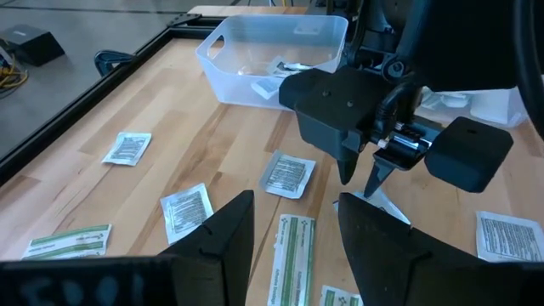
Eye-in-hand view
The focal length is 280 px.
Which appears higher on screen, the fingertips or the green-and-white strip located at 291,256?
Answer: In the shot, the fingertips appear higher than the green-and-white strip located at 291,256.
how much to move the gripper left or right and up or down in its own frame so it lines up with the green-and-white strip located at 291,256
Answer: Shift 0.5 centimeters to the right and 11.9 centimeters down.
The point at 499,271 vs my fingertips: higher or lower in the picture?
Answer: In the picture, the point at 499,271 appears lower than the fingertips.
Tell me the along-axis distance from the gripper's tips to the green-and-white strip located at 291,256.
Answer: Looks like 11.0 centimeters.
